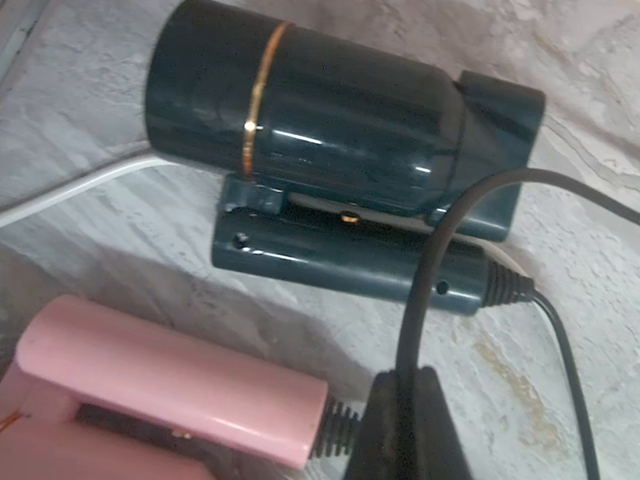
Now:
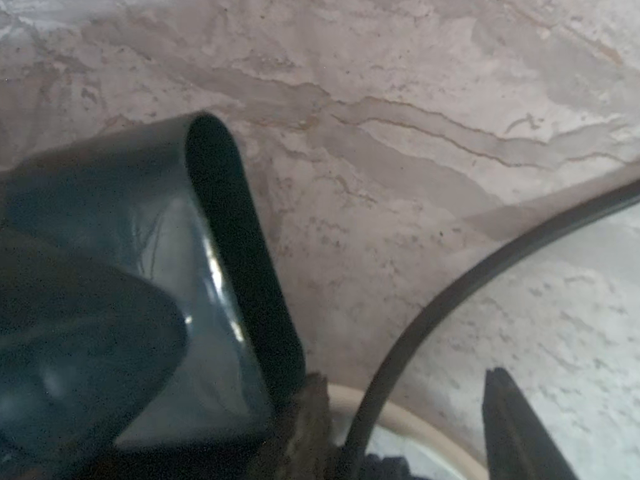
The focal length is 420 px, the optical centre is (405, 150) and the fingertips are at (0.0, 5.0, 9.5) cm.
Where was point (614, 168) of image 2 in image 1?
[639, 198]
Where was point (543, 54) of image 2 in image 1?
[628, 136]
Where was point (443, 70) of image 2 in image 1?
[585, 121]
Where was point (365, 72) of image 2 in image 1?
[550, 103]
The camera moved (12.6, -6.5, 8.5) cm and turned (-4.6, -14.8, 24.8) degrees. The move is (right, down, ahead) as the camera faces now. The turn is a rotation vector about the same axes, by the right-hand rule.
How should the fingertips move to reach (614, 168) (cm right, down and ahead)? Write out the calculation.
In image 1: (639, 198)
Lens distortion: small
Corrected for the turn = (639, 198) rotated by (4.6, 14.8, -24.8) degrees = (798, 20)
Disparity in x = 798 - 614 = 184 px
Pixels from centre = 798 - 405 = 393 px
Depth = (focal length * move right - pixels from centre * move ahead) / disparity = (420 * 12.6 - 393 * 8.5) / 184 = (5292 - 3340.5) / 184 = 1951.5 / 184 = 10.6 cm
Right of the camera = (x - centre x) * depth / focal length = (614 - 405) * 10.6 / 420 = 5.3 cm
Down from the camera = (y - centre y) * depth / focal length = (168 - 150) * 10.6 / 420 = 0.5 cm
From the fingertips = (right, down, depth) - fingertips = (5.3, 0.5, 10.6) - (0.0, 5.0, 9.5) = (5.3, -4.5, 1.1) cm
Between the fingers? no
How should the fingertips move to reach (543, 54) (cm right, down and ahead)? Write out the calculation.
In image 1: (628, 136)
Lens distortion: small
Corrected for the turn = (628, 136) rotated by (4.6, 14.8, -24.8) degrees = (752, -42)
Disparity in x = 752 - 543 = 209 px
Pixels from centre = 752 - 405 = 347 px
Depth = (focal length * move right - pixels from centre * move ahead) / disparity = (420 * 12.6 - 347 * 8.5) / 209 = (5292 - 2949.5) / 209 = 2342.5 / 209 = 11.2 cm
Right of the camera: about 3.7 cm
Down from the camera: about -2.4 cm
From the fingertips = (right, down, depth) - fingertips = (3.7, -2.4, 11.2) - (0.0, 5.0, 9.5) = (3.7, -7.4, 1.7) cm
Between the fingers? no
